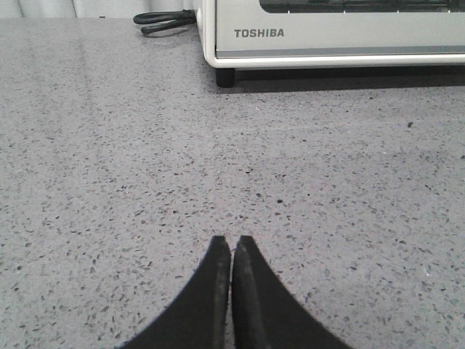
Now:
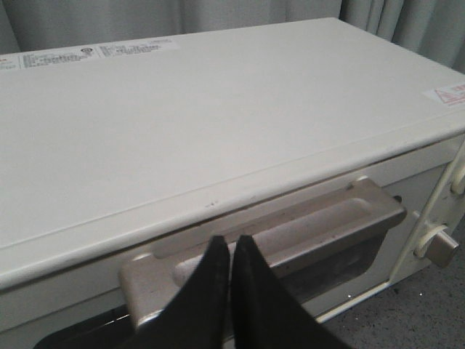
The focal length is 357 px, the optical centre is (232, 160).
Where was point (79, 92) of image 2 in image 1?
out of view
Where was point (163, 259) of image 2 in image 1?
out of view
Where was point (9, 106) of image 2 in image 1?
out of view
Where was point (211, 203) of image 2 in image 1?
out of view
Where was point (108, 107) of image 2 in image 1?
out of view
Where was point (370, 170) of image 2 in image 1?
out of view
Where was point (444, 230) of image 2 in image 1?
out of view
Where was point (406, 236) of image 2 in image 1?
out of view
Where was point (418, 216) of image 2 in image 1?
out of view
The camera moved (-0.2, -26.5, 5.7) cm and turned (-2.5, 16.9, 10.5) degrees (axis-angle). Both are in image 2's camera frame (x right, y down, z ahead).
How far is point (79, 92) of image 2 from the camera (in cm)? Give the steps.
Match in image 1: out of view, so can't triangulate
Depth ≈ 21.0 cm
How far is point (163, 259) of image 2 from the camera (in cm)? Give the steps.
Match in image 1: out of view, so can't triangulate
Depth ≈ 14.2 cm
